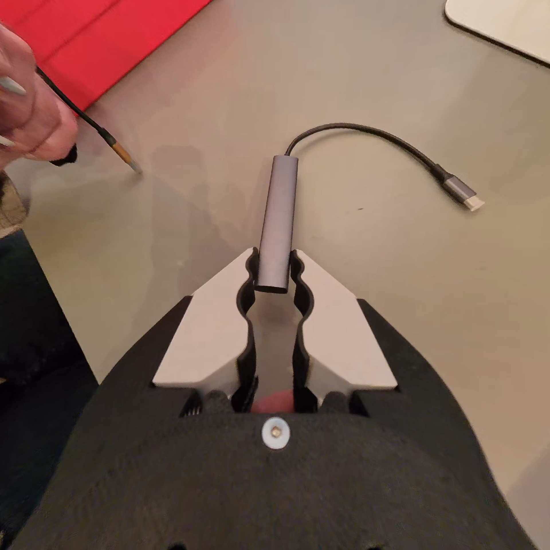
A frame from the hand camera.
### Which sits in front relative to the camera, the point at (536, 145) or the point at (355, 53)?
That would be the point at (536, 145).

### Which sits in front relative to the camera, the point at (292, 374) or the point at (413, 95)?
That would be the point at (292, 374).

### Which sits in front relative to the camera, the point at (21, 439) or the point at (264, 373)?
That would be the point at (264, 373).

